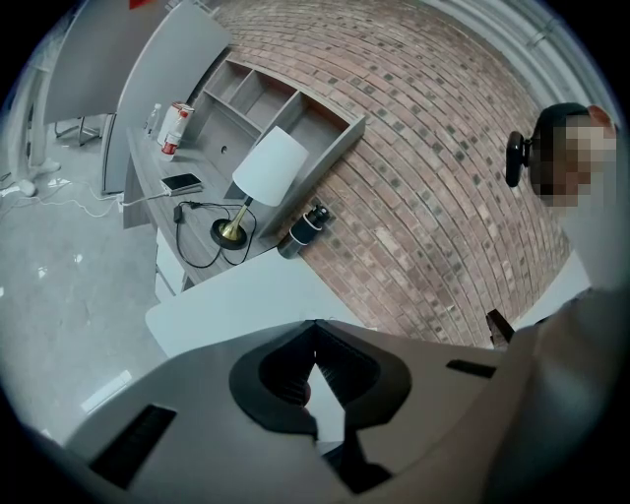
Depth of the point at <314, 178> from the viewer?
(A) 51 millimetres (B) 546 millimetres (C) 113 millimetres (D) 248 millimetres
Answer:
(B) 546 millimetres
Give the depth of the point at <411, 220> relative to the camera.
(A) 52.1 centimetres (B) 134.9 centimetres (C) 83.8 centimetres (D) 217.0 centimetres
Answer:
(A) 52.1 centimetres
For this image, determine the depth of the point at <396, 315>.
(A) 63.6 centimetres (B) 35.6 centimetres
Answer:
(A) 63.6 centimetres
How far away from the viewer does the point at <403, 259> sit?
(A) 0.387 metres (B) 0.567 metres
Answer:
(B) 0.567 metres
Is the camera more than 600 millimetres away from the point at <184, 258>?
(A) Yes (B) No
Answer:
(B) No
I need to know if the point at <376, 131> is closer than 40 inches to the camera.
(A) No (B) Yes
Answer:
(B) Yes
